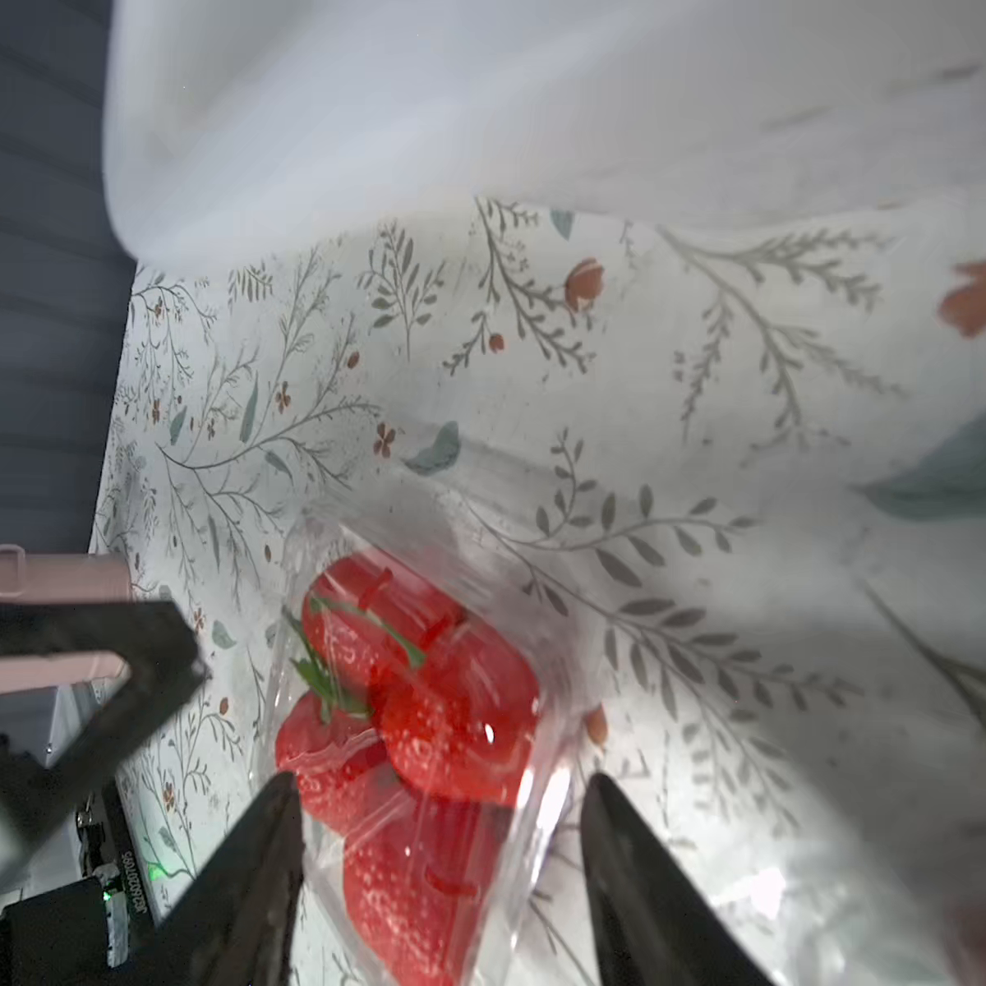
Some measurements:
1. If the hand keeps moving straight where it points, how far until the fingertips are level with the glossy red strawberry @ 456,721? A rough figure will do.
21 mm
